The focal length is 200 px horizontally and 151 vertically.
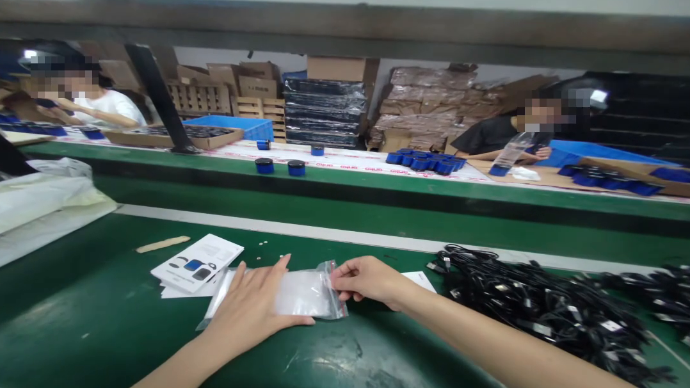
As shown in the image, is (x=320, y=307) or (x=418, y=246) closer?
(x=320, y=307)

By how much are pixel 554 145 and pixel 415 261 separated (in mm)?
1510

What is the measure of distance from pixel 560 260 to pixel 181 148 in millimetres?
1209

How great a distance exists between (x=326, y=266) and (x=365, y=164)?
0.629 m

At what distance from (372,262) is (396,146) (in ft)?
9.994

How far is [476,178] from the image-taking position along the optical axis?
2.680 feet

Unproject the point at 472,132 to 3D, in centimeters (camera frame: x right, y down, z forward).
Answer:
(67.6, -42.9, 117.4)

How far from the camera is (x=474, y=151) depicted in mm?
1184

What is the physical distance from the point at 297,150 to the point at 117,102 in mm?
1056

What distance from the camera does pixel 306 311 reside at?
0.239 metres

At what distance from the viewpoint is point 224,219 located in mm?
418

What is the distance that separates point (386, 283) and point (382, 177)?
58.0 centimetres

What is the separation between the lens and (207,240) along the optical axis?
1.037 ft

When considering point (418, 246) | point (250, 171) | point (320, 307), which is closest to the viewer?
point (320, 307)

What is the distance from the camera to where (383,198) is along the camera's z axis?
1.906ft

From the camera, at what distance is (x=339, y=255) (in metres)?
0.366

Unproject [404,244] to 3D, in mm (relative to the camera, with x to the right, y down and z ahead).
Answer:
(119, 135, 407)

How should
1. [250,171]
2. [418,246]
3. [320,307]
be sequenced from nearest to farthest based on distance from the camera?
[320,307]
[418,246]
[250,171]

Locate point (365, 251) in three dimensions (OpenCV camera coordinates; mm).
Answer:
(39, 148, 386)

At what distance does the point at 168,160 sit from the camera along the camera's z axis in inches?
28.76

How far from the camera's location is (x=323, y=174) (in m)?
0.733

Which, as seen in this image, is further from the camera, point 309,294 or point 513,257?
point 513,257

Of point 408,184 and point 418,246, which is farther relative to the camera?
point 408,184
